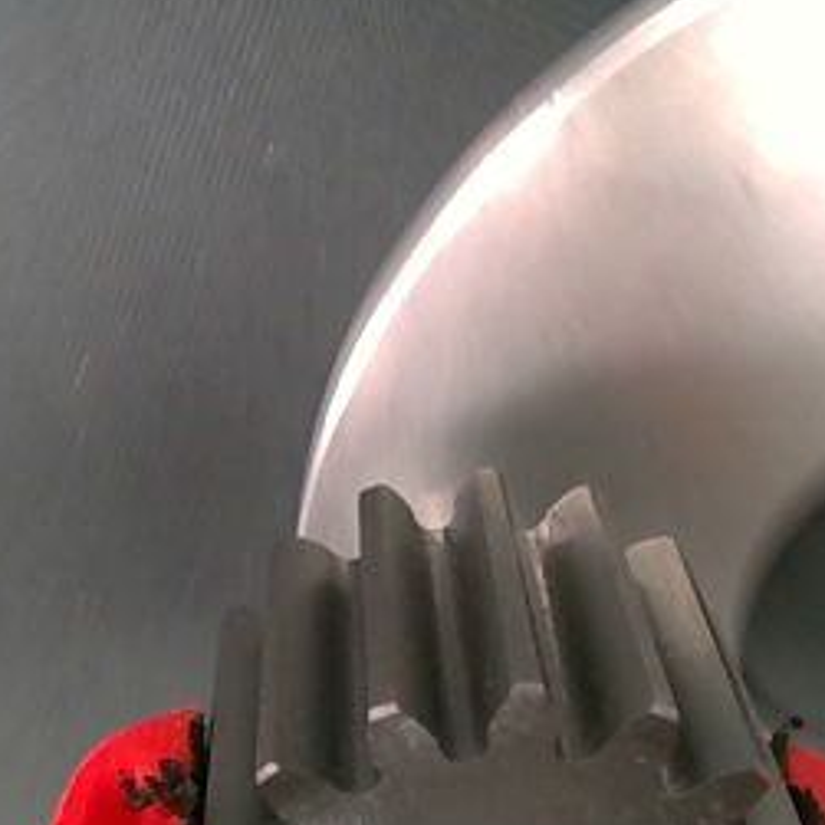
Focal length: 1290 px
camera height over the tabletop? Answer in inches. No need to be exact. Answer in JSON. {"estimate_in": 4}
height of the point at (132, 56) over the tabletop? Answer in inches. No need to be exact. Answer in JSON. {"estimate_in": 0}
